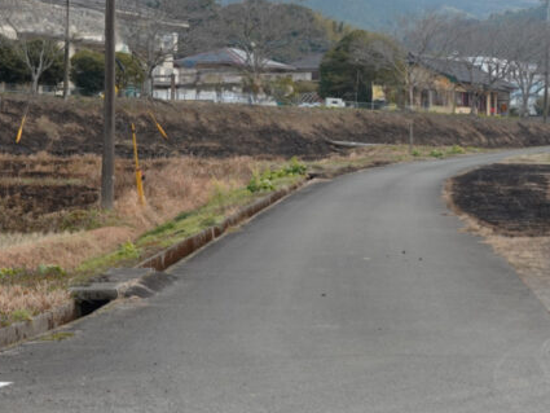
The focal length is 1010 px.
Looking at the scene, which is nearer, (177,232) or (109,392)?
(109,392)

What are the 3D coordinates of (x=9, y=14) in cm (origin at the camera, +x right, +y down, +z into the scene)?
(-1453, -1056, 5691)

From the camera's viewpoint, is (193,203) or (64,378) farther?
(193,203)

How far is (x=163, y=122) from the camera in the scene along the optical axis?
5489 cm

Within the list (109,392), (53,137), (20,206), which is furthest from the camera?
(53,137)

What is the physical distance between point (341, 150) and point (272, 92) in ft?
61.1

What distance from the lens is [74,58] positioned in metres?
58.7

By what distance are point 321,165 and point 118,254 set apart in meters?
25.0

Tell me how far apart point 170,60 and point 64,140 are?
84.2ft

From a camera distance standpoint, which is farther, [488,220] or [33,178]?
[33,178]

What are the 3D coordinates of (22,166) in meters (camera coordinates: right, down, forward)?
(-8.01, -1.30, 33.21)

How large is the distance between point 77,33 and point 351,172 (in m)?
27.8

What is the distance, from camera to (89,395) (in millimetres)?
7799

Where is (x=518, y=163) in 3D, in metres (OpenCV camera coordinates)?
(11.27, -1.97, 46.19)

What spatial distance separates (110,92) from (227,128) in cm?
3393

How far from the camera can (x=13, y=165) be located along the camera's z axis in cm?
3362

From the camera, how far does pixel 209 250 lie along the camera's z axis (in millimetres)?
17253

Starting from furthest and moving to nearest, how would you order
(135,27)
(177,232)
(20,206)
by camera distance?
(135,27), (20,206), (177,232)

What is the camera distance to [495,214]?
23030 millimetres

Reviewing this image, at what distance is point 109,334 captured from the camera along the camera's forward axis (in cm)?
1035

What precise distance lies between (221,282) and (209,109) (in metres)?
45.5

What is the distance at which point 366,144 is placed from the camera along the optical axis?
6145 cm

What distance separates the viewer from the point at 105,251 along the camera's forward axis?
18508mm
